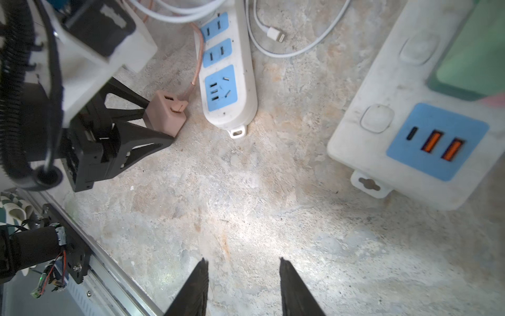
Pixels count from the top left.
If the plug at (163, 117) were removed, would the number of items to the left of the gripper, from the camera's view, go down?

Yes.

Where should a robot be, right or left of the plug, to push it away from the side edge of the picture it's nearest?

Left.

